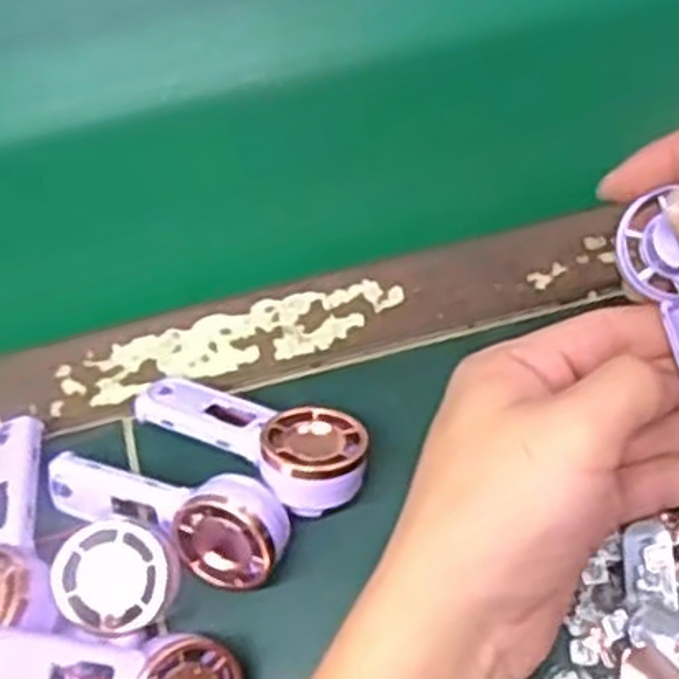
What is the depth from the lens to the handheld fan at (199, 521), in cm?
37.9
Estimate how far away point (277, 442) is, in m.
0.373
